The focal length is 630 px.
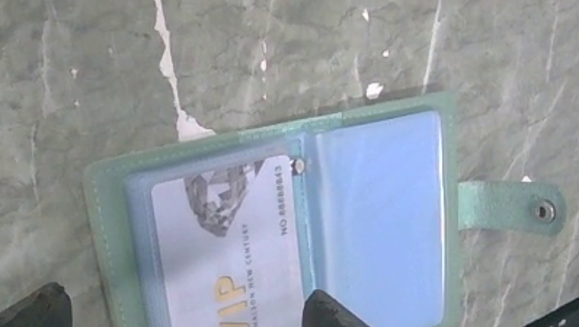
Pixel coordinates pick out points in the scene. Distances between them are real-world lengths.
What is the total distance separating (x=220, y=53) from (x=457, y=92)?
0.116m

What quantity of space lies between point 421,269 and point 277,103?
0.095 m

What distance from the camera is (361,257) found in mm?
246

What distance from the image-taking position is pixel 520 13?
30.0 cm

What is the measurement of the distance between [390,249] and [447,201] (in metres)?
0.038

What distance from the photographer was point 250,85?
0.224 m

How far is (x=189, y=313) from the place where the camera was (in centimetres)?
20.2

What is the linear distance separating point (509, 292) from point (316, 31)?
0.556 ft

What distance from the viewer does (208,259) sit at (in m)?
0.205

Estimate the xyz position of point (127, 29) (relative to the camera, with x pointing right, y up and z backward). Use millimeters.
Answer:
(-51, 42, -197)

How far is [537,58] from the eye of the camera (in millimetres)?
311

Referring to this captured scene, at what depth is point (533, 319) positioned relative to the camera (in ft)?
1.089

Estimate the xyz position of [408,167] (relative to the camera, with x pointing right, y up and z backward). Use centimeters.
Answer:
(4.6, -0.2, -25.6)

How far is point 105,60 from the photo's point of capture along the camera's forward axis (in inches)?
7.60

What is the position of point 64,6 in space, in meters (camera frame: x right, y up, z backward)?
(-0.067, 0.047, -0.185)

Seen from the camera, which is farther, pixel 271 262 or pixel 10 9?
pixel 271 262

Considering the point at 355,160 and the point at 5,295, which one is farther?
the point at 355,160

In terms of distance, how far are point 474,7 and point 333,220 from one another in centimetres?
11.6

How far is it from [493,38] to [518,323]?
141mm

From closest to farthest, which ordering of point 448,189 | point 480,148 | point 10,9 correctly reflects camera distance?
point 10,9, point 448,189, point 480,148

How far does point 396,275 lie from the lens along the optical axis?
259 millimetres

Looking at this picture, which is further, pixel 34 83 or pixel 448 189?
pixel 448 189

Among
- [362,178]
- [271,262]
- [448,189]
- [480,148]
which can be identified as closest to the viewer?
[271,262]
